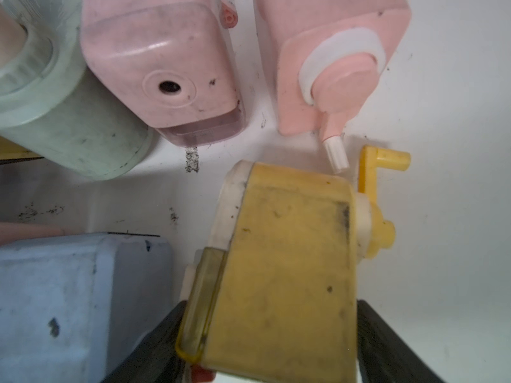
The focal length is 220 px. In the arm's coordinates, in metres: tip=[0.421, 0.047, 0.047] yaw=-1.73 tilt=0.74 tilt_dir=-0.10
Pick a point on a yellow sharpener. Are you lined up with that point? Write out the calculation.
Yellow sharpener: pixel (283, 259)
Spot straight below the gripper: (274, 311)
Error right in the image: about 0.004 m
Error up in the image: about 0.021 m
Image right, in the arm's axes = (cos(yaw), sin(yaw)) = (cos(-1.73), sin(-1.73)) = (-0.159, -0.987)
Image up, in the arm's axes = (-sin(yaw), cos(yaw)) = (0.987, -0.159)
Move = error right * image right + error up * image up = 0.004 * (-0.159, -0.987) + 0.021 * (0.987, -0.159) = (0.020, -0.007) m
Target = tip + move = (0.421, 0.047) + (0.020, -0.007) = (0.441, 0.040) m
Length of the move = sqrt(0.020^2 + (-0.007)^2) = 0.021 m
Lined up (within 0.02 m)? 0.021 >= 0.02, so no
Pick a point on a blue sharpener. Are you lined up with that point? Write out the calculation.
Blue sharpener: pixel (50, 298)
Spot straight below the gripper: (274, 311)
Error right in the image: about -0.085 m
Error up in the image: about 0.007 m
Image right, in the arm's axes = (cos(yaw), sin(yaw)) = (cos(-1.73), sin(-1.73)) = (-0.159, -0.987)
Image up, in the arm's axes = (-sin(yaw), cos(yaw)) = (0.987, -0.159)
Move = error right * image right + error up * image up = -0.085 * (-0.159, -0.987) + 0.007 * (0.987, -0.159) = (0.020, 0.083) m
Target = tip + move = (0.421, 0.047) + (0.020, 0.083) = (0.441, 0.130) m
Length of the move = sqrt(0.020^2 + 0.083^2) = 0.085 m
Lined up (within 0.02 m)? 0.085 >= 0.02, so no
